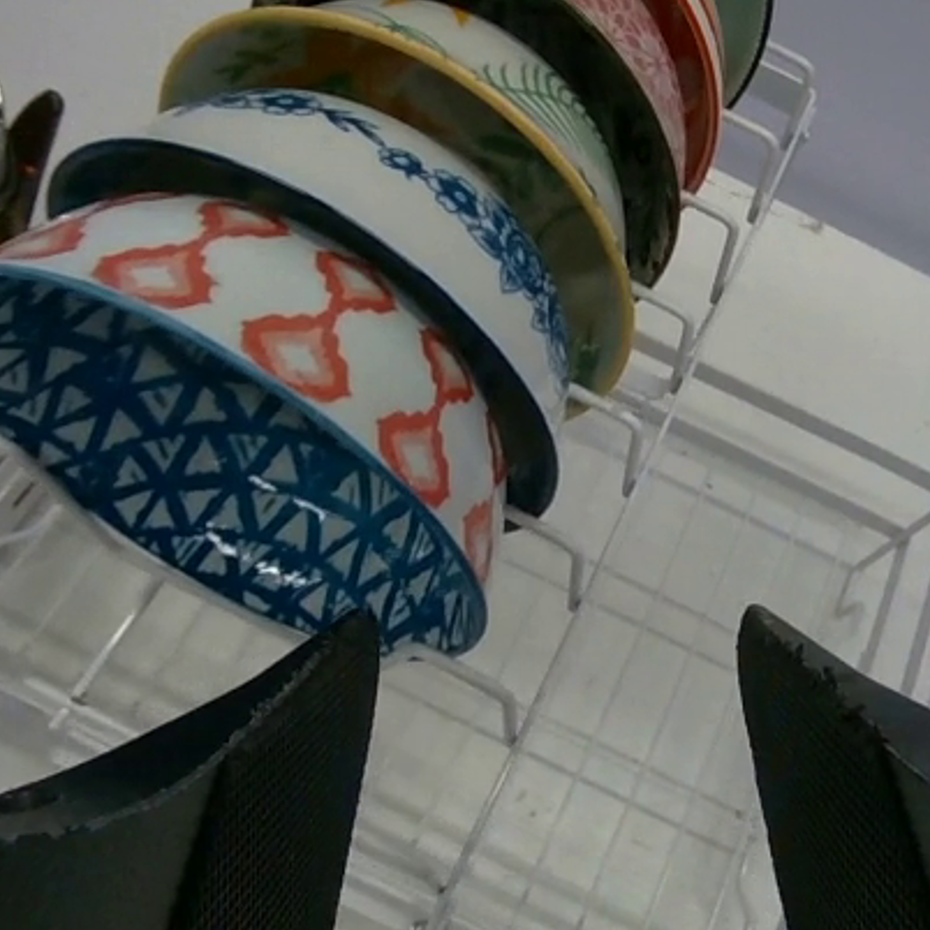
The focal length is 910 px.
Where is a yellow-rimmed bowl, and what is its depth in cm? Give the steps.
Location: (412, 70)
Edge pixels: (243, 10), (625, 263)
Size in pixels = √((625 − 243)² + (263 − 10)²) = 458 px
Actual size ≈ 8.6 cm
Distance from the camera = focal length × actual size ÷ size in pixels = 910 × 8.6 ÷ 458 = 17.1 cm
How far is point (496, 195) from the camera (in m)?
0.176
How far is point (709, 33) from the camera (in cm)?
21.9
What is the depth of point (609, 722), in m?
0.460
